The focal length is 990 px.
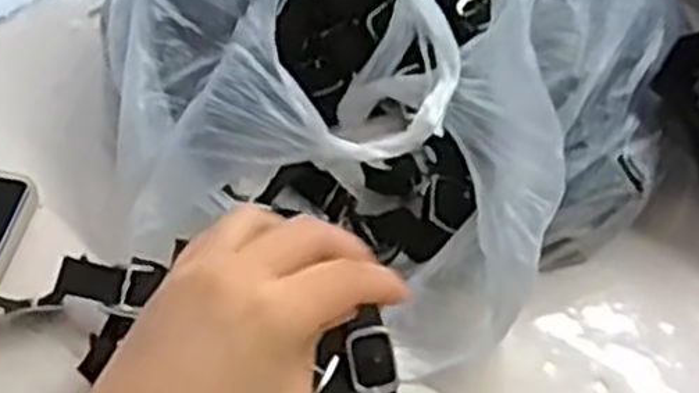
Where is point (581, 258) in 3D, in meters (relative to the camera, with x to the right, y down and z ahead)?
(0.096, 0.026, 0.421)

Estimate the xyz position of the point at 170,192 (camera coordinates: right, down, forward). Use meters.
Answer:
(-0.073, -0.002, 0.399)

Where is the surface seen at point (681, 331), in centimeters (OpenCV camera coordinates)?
(13.1, 5.4, 40.4)

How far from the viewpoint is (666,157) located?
16.26 inches

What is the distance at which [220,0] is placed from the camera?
1.354ft

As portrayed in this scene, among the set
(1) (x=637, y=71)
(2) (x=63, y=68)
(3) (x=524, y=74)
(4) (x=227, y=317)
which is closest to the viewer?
(4) (x=227, y=317)

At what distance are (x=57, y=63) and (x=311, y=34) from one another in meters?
0.133

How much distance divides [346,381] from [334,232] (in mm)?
71

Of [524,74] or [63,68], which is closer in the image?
[524,74]

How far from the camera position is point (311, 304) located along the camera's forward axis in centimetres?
30.3

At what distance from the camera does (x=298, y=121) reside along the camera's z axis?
376 millimetres

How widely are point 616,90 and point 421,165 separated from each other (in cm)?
8.7

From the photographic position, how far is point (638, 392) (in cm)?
38.8

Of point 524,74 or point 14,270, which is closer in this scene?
point 524,74

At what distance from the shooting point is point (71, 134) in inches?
18.39

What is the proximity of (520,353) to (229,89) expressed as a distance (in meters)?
0.155

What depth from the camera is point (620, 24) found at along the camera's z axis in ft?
1.286

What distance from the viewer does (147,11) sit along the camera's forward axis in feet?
1.356

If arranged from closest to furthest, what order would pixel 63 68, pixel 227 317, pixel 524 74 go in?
pixel 227 317, pixel 524 74, pixel 63 68

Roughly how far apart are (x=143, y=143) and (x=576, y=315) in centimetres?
19.1

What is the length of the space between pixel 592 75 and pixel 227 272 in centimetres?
16.9

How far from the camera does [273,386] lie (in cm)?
29.3

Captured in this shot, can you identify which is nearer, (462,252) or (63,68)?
(462,252)
